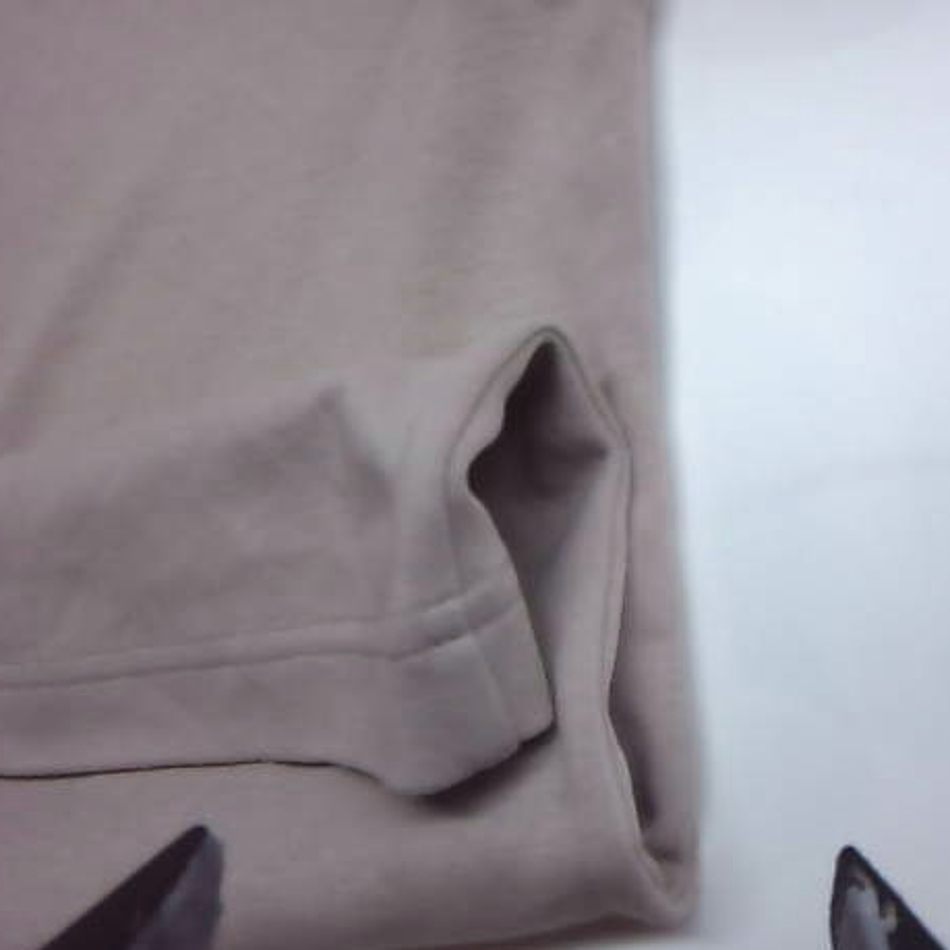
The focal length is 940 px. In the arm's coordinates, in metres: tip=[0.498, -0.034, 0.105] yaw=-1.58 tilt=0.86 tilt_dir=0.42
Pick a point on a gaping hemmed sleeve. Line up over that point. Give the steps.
Gaping hemmed sleeve: pixel (528, 477)
Going straight down, the gripper lands at: (727, 803)
Gap right in the picture ≈ -0.033 m
Gap up in the picture ≈ 0.054 m
Picture right, in the arm's axes = (cos(yaw), sin(yaw)) = (cos(-1.58), sin(-1.58)) = (-0.009, -1.000)
Picture up, in the arm's axes = (-sin(yaw), cos(yaw)) = (1.000, -0.009)
Move = gap right × picture right + gap up × picture up = -0.033 × (-0.009, -1.000) + 0.054 × (1.000, -0.009) = (0.054, 0.033) m
Goal = tip + move = (0.498, -0.034) + (0.054, 0.033) = (0.552, -0.001) m
Length of the move = √(0.054² + 0.033²) = 0.063 m
Lined up before the move (within 0.02 m)? 0.063 ≥ 0.02, so no
